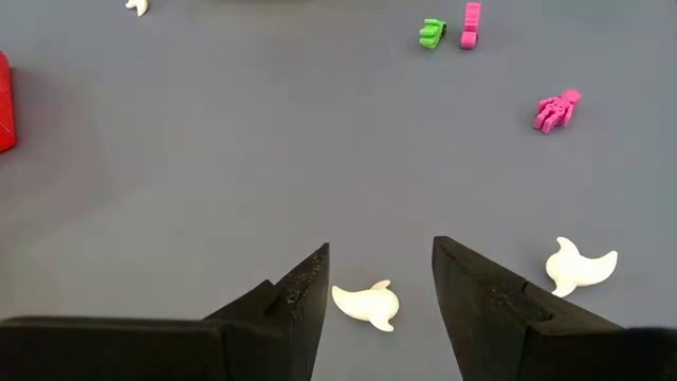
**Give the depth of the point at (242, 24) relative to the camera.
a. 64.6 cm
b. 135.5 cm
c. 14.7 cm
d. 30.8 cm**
d

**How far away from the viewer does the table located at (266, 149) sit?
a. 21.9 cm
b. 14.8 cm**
a

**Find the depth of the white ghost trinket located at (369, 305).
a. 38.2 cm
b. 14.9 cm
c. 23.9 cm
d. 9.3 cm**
b

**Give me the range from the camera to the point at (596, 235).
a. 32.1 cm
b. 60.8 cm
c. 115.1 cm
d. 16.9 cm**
d

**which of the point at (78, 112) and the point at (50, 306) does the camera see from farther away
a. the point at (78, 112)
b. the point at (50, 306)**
a

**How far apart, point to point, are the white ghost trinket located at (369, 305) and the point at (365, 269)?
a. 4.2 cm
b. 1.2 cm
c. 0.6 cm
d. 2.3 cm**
d

